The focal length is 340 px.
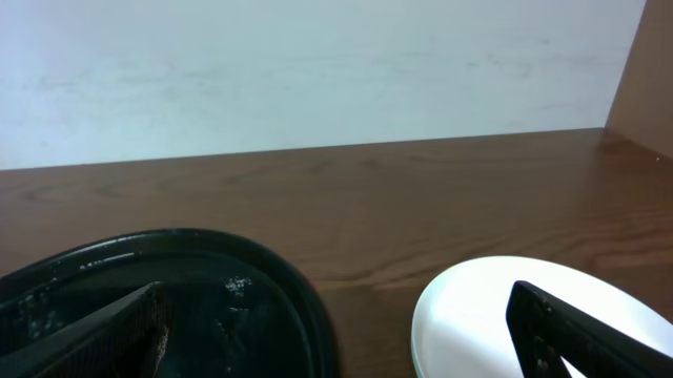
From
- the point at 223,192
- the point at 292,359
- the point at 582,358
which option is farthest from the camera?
the point at 223,192

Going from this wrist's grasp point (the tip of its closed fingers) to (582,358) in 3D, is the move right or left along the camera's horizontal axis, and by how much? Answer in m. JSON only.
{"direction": "right", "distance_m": 0.050}

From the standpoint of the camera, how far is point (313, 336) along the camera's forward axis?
0.900 ft

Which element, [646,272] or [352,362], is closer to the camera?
[352,362]

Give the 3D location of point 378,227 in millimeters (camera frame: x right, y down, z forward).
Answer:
(53, 47, 408)

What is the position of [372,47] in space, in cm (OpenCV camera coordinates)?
(6.3, -22.3, 54.2)

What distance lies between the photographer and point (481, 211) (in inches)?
16.73

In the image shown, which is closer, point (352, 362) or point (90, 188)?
point (352, 362)

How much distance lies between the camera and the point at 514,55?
1.841 ft

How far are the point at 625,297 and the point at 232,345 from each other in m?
0.303

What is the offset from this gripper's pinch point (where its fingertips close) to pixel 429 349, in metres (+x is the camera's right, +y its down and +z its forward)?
(0.072, 0.086, 0.159)

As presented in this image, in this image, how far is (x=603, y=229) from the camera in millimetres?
383

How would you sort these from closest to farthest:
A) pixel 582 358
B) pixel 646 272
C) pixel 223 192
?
pixel 582 358 < pixel 646 272 < pixel 223 192

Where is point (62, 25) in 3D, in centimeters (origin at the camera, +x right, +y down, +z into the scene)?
(-40.2, -24.0, 50.1)

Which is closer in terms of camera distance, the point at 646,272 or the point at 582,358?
the point at 582,358

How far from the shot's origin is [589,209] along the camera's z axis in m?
0.415

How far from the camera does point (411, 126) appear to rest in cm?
60.9

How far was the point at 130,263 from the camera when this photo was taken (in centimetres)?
36.1

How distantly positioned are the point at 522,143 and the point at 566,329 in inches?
23.66

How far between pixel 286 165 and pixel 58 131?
39.6cm

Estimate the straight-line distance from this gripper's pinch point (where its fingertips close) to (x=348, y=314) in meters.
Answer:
0.220

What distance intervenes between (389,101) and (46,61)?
54.5cm

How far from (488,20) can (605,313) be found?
0.455 meters

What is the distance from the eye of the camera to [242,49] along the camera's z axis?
20.94 inches

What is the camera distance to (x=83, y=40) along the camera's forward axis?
1.678ft

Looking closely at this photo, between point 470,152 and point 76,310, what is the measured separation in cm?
56.0

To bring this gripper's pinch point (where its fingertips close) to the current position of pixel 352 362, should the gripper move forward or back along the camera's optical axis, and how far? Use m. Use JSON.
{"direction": "forward", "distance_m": 0.166}
